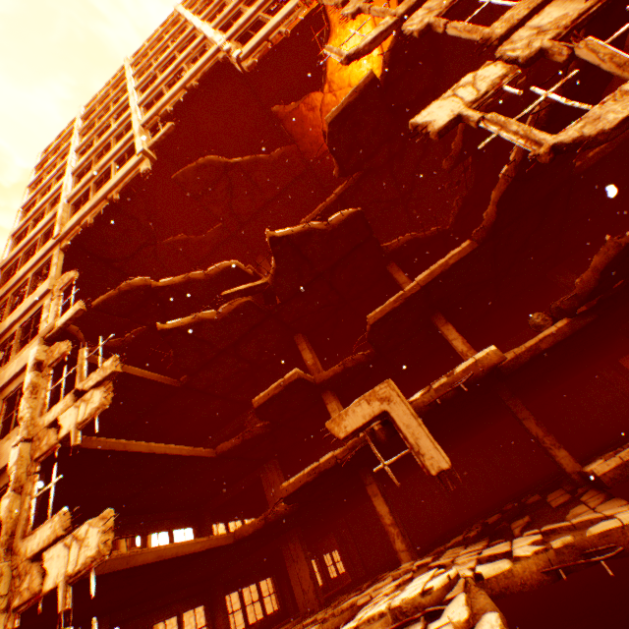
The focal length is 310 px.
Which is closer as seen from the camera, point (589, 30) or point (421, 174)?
point (589, 30)

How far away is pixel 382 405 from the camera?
5.88 m

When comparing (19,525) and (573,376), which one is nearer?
(19,525)

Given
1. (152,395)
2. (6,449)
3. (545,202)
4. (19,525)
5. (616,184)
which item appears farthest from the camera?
(152,395)

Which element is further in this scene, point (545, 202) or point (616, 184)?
point (616, 184)

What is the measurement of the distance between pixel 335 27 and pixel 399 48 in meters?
3.56

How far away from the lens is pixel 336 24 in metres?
11.7

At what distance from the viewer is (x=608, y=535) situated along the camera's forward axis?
16.0 feet

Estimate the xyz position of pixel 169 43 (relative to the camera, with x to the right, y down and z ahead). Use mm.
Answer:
(-8463, -15806, 18359)

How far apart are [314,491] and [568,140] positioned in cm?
1098

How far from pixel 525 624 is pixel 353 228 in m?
14.2

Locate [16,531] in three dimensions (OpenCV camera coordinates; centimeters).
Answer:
(-603, 438, 636)

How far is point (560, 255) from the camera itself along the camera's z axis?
12055 mm

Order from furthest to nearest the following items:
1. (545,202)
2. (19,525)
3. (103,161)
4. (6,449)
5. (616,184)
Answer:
(103,161)
(616,184)
(545,202)
(6,449)
(19,525)

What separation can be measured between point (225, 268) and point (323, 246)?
435 centimetres

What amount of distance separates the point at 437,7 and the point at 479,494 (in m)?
17.8

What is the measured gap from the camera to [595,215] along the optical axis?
430 inches

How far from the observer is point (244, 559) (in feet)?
45.4

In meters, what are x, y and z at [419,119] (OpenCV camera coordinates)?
(1.87, -3.49, 5.62)

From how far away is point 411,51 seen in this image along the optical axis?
33.0ft

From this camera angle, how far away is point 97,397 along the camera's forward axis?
6973mm

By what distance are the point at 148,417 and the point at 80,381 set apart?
23.7 ft

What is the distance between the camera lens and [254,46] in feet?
35.9
